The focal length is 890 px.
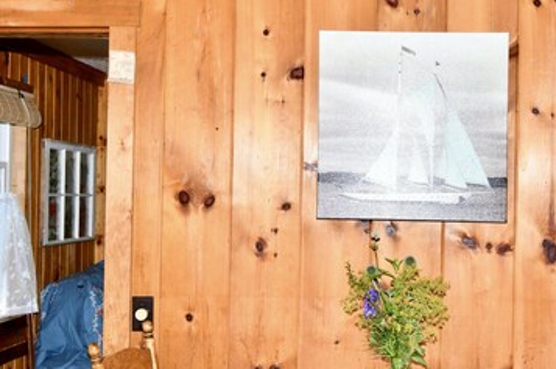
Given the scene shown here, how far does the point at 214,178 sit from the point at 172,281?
32cm

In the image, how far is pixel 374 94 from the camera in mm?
2511

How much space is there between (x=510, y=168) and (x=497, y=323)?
17.4 inches

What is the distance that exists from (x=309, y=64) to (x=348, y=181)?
0.36 m

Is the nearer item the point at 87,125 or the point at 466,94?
the point at 466,94

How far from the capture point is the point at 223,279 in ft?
8.51

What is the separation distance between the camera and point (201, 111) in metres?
2.61

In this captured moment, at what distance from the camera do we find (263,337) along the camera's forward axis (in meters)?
2.58

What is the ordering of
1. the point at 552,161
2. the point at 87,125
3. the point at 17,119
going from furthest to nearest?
the point at 87,125 > the point at 17,119 > the point at 552,161

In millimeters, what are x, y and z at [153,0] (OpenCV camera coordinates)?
(-362, -538, 2640)

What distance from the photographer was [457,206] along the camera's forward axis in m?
2.47

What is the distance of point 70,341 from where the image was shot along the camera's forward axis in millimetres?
4523

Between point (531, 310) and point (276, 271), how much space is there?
0.74 m

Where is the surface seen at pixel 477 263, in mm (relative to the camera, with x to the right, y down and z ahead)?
(568, 227, 2494)

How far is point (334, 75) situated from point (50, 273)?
3.06 metres

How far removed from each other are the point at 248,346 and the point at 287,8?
99 centimetres

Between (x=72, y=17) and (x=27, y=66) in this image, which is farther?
(x=27, y=66)

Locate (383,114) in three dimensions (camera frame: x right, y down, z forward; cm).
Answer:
(30, -20, 250)

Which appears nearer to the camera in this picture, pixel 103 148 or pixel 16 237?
pixel 16 237

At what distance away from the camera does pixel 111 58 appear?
8.61 feet

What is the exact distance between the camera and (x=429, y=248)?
2.51m

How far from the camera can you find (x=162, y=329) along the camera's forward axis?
262cm

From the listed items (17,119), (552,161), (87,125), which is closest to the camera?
(552,161)
